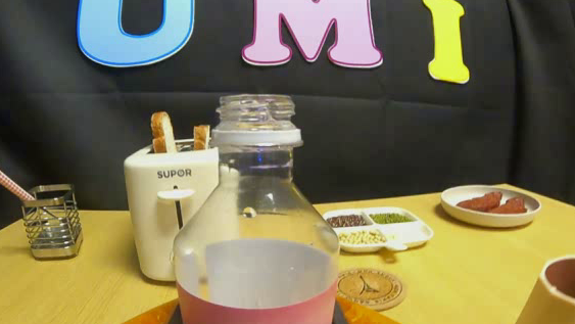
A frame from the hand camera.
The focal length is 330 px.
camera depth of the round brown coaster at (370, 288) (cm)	32.9
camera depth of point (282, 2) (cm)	67.0
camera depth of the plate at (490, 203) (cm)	54.4
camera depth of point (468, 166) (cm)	89.2
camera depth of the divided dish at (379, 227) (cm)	48.2
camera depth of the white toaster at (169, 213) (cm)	31.8
